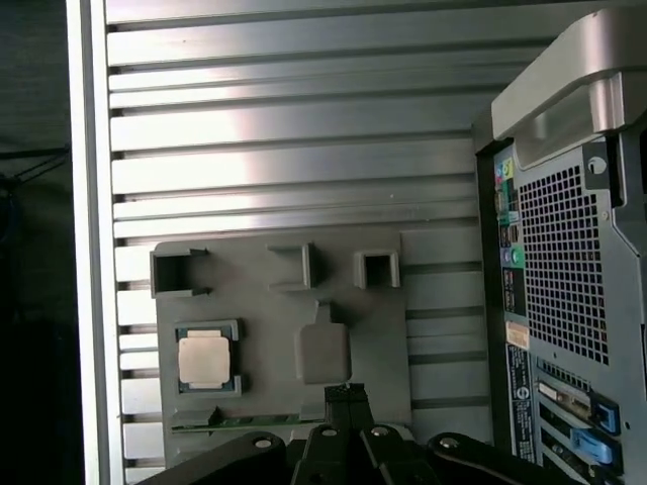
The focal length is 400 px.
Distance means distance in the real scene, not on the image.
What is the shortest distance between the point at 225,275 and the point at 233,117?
14.3 centimetres

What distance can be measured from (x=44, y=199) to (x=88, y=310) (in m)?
1.09

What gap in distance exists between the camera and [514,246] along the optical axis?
0.31 meters

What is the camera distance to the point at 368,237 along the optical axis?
1.160 ft

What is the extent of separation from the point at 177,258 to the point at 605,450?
326 millimetres

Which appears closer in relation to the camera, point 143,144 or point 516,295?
point 516,295

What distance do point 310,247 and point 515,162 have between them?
170 millimetres

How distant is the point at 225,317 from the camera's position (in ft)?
1.16

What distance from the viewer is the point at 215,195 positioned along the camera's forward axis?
1.190ft

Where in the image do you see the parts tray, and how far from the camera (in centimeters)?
(266, 315), 35.2 centimeters

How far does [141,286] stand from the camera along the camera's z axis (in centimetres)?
36.5

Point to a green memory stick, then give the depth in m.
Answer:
(243,421), 0.338 m

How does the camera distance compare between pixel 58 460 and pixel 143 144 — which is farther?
pixel 58 460

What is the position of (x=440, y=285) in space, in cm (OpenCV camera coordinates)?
(10.5, 3.4, 35.4)

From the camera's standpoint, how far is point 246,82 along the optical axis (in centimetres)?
36.5

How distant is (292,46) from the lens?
364 mm

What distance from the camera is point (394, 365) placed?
1.144 ft

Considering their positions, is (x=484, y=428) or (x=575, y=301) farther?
(x=484, y=428)

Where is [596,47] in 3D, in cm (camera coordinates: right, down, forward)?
(13.3, -9.6, 19.1)
